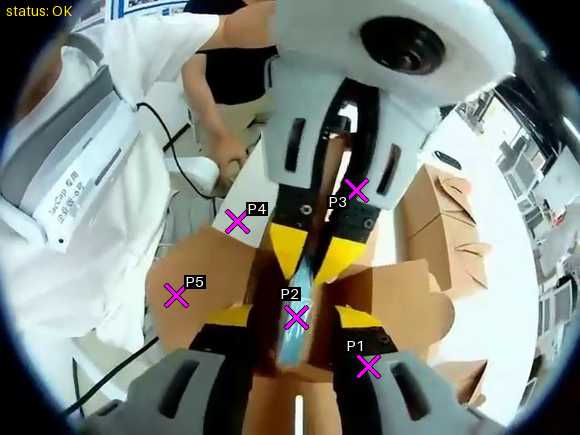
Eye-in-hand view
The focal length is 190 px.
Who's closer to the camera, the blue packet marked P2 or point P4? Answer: the blue packet marked P2
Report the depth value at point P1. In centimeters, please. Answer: 4.8 cm
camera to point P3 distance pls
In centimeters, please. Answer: 8.8 cm
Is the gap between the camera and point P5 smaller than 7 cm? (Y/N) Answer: N
